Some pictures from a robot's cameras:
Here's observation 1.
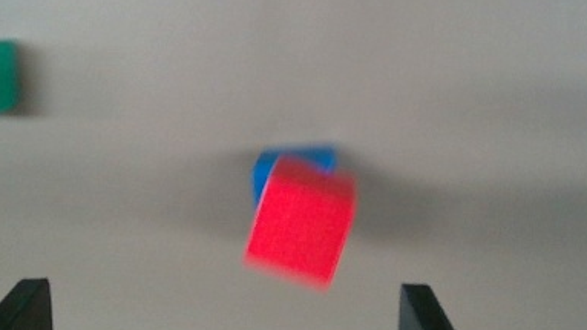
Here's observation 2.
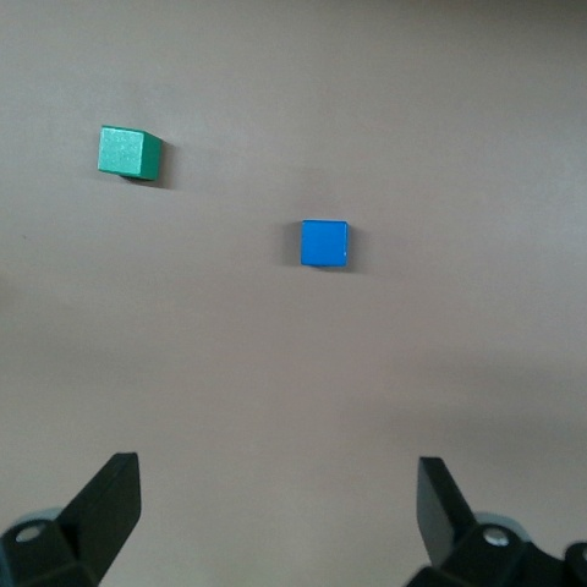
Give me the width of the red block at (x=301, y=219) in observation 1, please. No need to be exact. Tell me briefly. The red block at (x=301, y=219) in observation 1: about 0.05 m.
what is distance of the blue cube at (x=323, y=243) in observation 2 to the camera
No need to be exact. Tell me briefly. Roughly 0.53 m.
